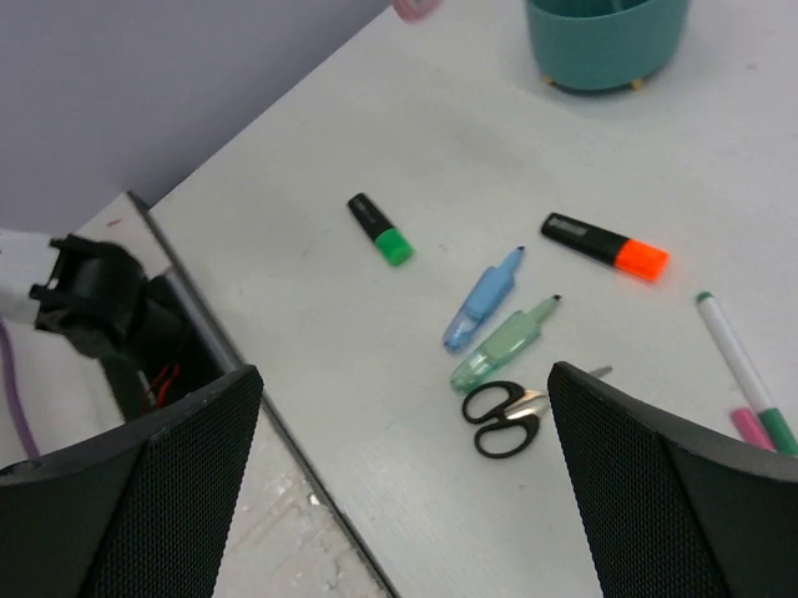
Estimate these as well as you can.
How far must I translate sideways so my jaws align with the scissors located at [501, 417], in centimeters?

Right 7.2 cm

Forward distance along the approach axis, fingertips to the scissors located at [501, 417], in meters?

0.092 m

